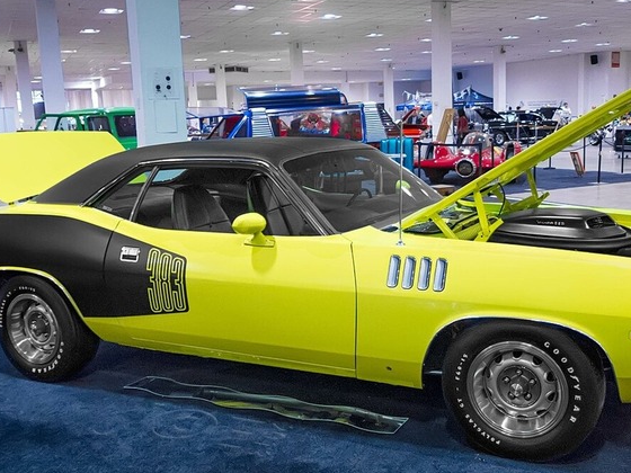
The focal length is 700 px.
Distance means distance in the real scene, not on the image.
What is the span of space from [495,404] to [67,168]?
3361 millimetres

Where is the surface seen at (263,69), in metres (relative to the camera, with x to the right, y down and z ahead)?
(-3.23, -10.35, 43.46)

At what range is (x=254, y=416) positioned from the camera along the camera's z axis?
364 cm

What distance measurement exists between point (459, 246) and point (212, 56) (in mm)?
32615

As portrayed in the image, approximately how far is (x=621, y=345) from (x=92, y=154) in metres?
3.84

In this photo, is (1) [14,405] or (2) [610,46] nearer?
(1) [14,405]

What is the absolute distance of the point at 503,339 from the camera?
116 inches

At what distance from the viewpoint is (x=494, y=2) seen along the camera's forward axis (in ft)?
64.2

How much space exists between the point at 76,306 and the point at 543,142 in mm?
2657

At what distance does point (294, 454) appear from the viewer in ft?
10.5

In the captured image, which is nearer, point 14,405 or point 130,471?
point 130,471

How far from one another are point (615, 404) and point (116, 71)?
39.9 m

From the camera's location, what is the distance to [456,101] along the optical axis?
34.8 m

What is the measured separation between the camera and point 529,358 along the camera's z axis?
9.69ft

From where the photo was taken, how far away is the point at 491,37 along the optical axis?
29212 millimetres

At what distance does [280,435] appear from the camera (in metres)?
3.40

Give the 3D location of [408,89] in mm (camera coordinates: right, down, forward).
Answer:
(7623, -12041, 57068)

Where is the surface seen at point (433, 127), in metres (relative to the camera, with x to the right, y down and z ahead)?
(3.49, -3.22, 20.59)

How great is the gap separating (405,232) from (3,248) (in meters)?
2.37

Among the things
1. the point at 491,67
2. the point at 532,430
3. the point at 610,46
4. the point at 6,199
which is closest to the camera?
the point at 532,430

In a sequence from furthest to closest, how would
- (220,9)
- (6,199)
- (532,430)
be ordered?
1. (220,9)
2. (6,199)
3. (532,430)

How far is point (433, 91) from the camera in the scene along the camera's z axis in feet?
67.4
